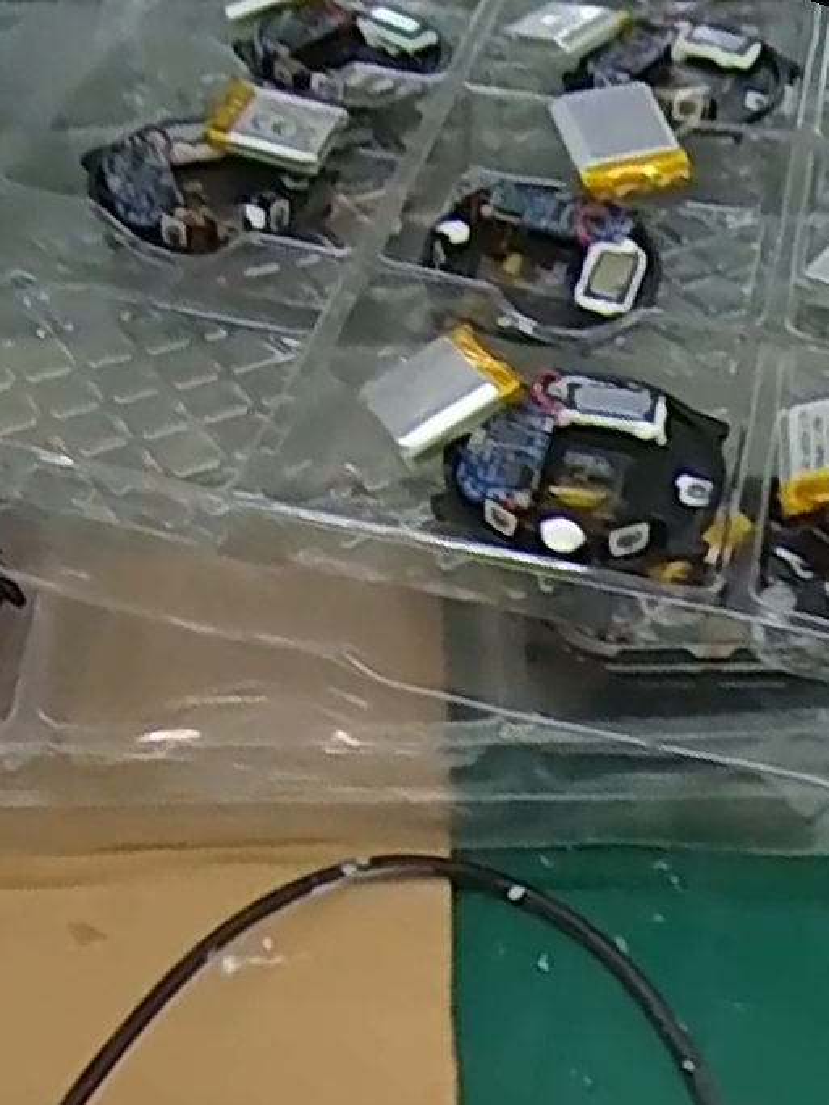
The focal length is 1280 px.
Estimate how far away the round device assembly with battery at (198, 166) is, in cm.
24.7
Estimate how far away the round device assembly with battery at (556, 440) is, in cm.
20.1
